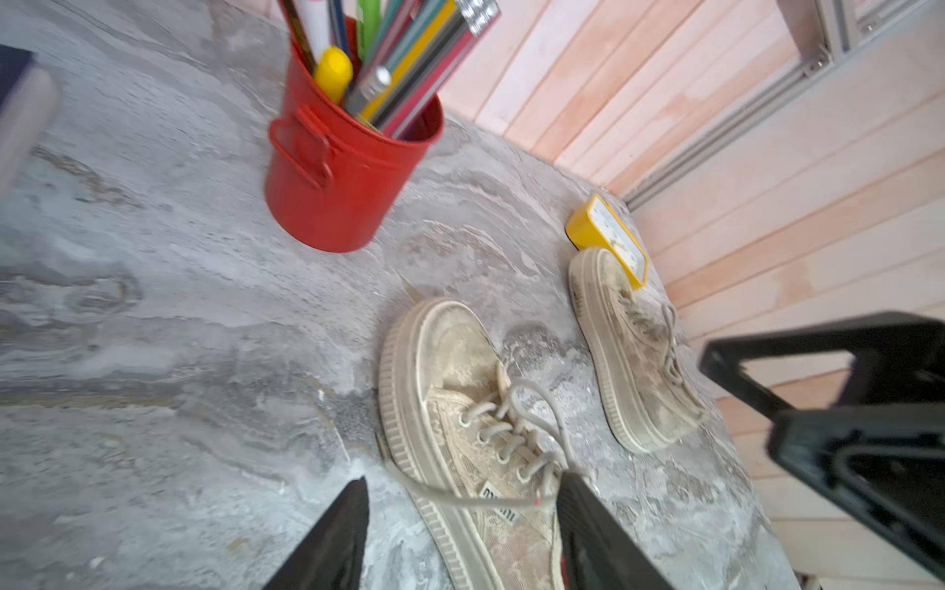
Q: Suppose the picture is rotated 360 degrees. Which side of the gripper would the shoe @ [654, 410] then be on, left or right?
A: right
Q: To make 'the shoelace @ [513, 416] is ___ the camera than the shoe' true, which would you put in the blank, closer to or farther from?
A: closer to
Q: Panning which way, right or left, would be a mistake if you want the shoe centred in the shot?
A: left
